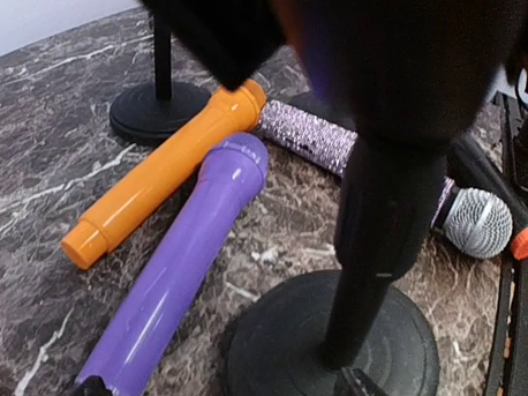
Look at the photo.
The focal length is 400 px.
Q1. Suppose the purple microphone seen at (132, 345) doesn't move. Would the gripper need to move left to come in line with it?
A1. Yes.

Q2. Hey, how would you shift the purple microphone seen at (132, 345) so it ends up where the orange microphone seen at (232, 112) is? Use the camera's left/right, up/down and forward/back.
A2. Right: 55 millimeters, up: 140 millimeters, forward: 158 millimeters.

